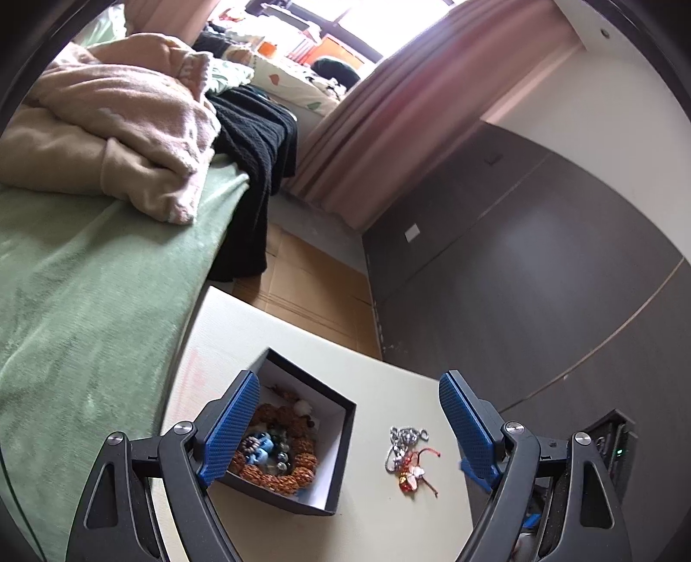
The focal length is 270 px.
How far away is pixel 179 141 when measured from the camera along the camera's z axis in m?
0.270

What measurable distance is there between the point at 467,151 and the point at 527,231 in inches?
29.42

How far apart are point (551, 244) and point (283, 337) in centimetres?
88.4

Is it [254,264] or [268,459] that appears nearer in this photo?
[268,459]

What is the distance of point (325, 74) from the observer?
116.3 centimetres

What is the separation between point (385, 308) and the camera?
128.8 centimetres

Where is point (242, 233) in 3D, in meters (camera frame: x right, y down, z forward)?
(-0.281, -0.179, 0.657)

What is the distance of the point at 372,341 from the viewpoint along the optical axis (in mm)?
1186

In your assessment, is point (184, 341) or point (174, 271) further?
point (174, 271)

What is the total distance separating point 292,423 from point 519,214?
3.434 ft

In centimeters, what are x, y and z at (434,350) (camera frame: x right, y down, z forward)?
(32.2, 18.5, 94.5)

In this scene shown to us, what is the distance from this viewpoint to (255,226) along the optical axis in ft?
2.323

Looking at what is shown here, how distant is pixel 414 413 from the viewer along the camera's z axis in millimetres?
377

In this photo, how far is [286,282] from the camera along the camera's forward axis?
106.1cm

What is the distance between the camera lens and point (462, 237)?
1056mm

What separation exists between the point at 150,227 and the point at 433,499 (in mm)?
526

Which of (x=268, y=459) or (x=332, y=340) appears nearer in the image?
(x=268, y=459)
